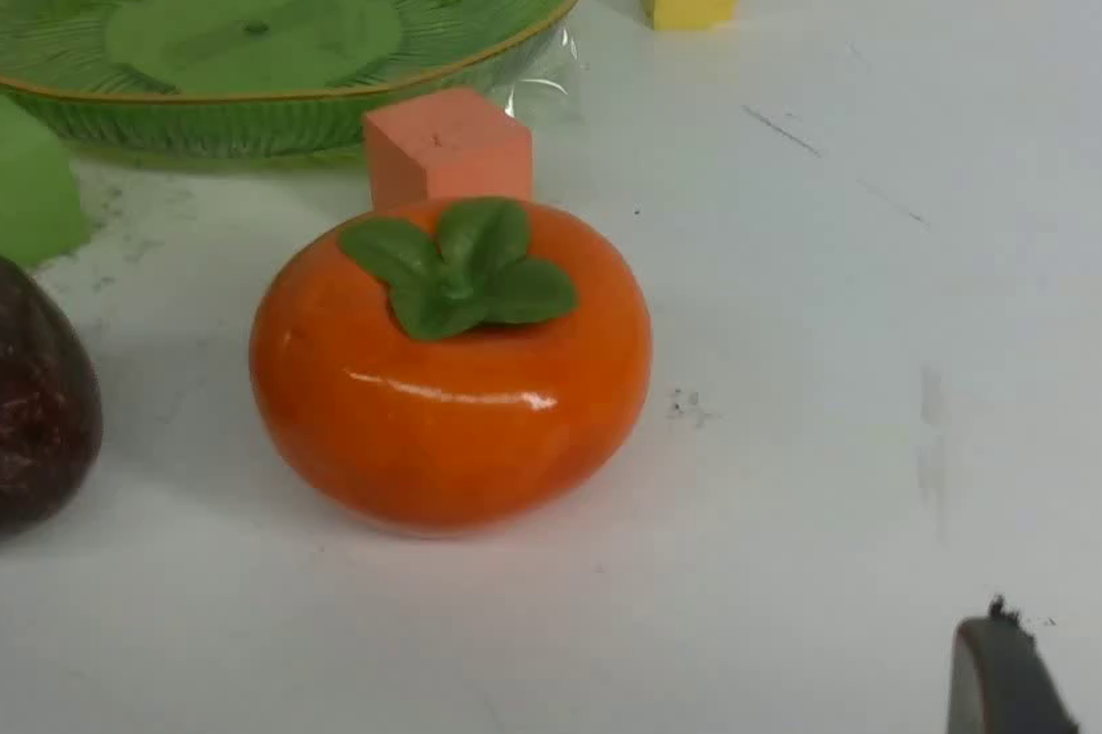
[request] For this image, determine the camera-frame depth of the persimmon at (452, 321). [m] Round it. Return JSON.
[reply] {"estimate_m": 0.25}
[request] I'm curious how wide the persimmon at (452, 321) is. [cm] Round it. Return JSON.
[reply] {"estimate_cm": 8}
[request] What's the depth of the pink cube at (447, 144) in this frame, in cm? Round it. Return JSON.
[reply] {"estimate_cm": 34}
